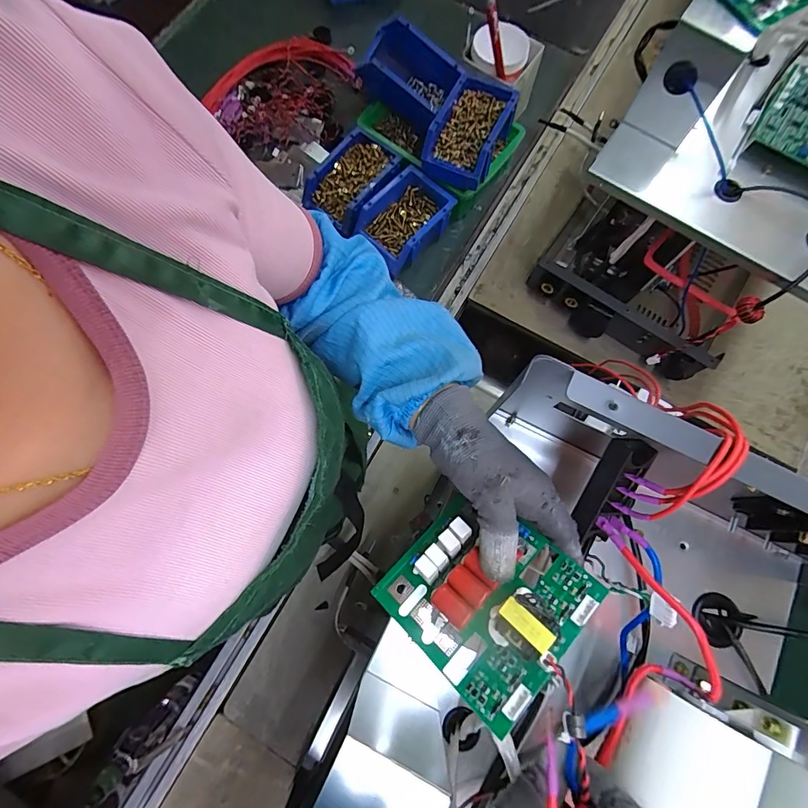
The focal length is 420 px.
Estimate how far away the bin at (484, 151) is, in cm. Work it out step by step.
Edges: (495, 82), (441, 184)
True size ≈ 18.6 cm
Size in the image = √((495 - 441)² + (184 - 82)²) = 115 px
Distance = focal length × true size / size in the image = 420 × 18.6 / 115 = 67.9 cm
